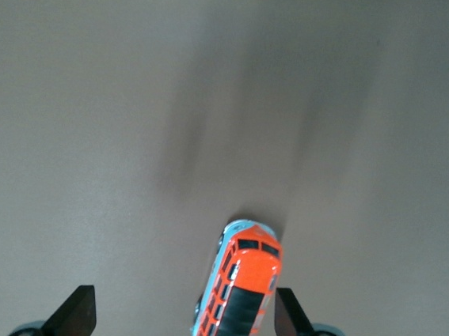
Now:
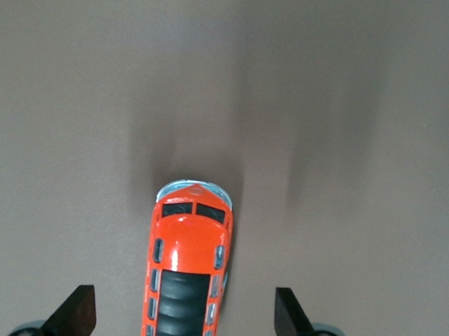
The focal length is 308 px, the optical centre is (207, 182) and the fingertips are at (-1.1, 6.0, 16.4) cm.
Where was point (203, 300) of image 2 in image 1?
[255, 311]
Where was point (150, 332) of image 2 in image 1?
[212, 328]
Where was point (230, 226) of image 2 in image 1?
[280, 260]
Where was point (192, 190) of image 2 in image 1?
[255, 230]
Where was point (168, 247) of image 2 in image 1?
[240, 271]
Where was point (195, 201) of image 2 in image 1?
[259, 240]
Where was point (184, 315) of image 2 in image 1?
[240, 319]
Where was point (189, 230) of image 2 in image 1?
[256, 261]
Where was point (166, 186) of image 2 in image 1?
[233, 222]
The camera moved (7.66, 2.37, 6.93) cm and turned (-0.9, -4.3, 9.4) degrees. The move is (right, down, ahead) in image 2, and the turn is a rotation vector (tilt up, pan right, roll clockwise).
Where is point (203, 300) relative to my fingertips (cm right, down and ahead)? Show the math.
Match in image 1: (255, 311)
Lens distortion: small
Corrected for the turn = (255, 311) rotated by (0.9, 4.3, -9.4) degrees = (299, 296)
Parallax in x = 299 − 203 = 96 px
Pixels from centre = 299 − 207 = 92 px
Depth = (focal length × move right − pixels from centre × move ahead) ÷ parallax = (308 × 7.66 − 92 × 6.93) ÷ 96 = (2359.28 − 637.56) ÷ 96 = 1721.72 ÷ 96 = 17.9 cm
Right of the camera = (x − centre x) × depth ÷ focal length = (203 − 207) × 17.9 ÷ 308 = -0.2 cm
Down from the camera = (y − centre y) × depth ÷ focal length = (300 − 182) × 17.9 ÷ 308 = 6.9 cm
Offset = (right, down, depth) − fingertips = (-0.2, 6.9, 17.9) − (-1.1, 6.0, 16.4) = (0.9, 0.9, 1.5) cm
Would closing now pinch that exact spot? maybe
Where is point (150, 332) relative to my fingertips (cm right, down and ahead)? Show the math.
Match in image 1: (212, 328)
Lens distortion: small
Corrected for the turn = (212, 328) rotated by (0.9, 4.3, -9.4) degrees = (258, 318)
Parallax in x = 258 − 150 = 108 px
Pixels from centre = 258 − 207 = 51 px
Depth = (focal length × move right − pixels from centre × move ahead) ÷ parallax = (308 × 7.66 − 51 × 6.93) ÷ 108 = (2359.28 − 353.43) ÷ 108 = 2005.85 ÷ 108 = 18.6 cm
Right of the camera ≈ -3.5 cm
Down from the camera ≈ 9.2 cm
Offset = (right, down, depth) − fingertips = (-3.5, 9.2, 18.6) − (-1.1, 6.0, 16.4) = (-2.4, 3.2, 2.2) cm
Would closing now pinch that exact spot? no
